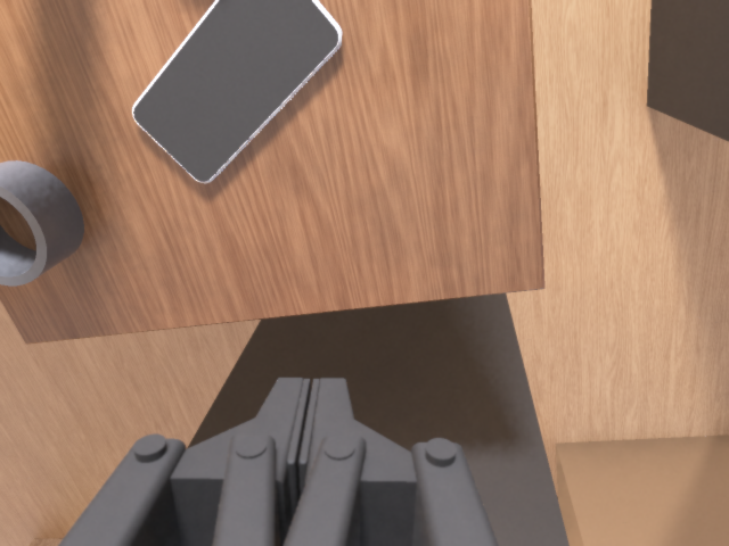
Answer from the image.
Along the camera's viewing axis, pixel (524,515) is 57.2 cm out.
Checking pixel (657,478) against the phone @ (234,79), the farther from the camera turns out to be pixel (657,478).
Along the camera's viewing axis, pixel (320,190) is 39.9 cm out.
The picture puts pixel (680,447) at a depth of 124.3 cm.
